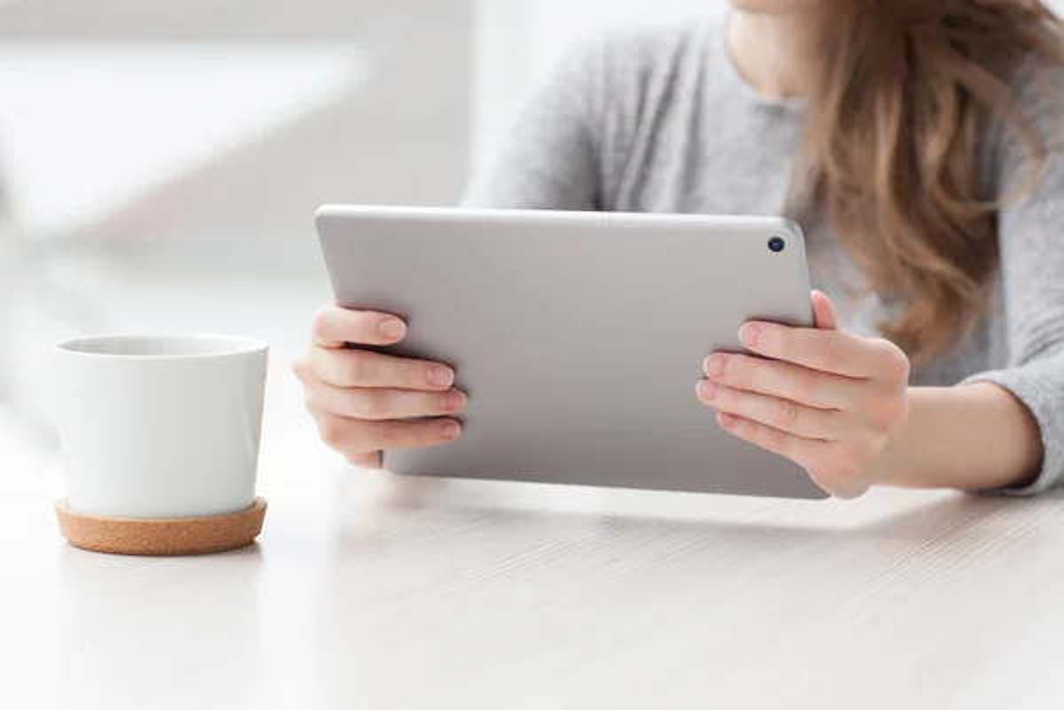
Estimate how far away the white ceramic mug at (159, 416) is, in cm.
116.3
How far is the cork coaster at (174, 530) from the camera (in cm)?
115.7
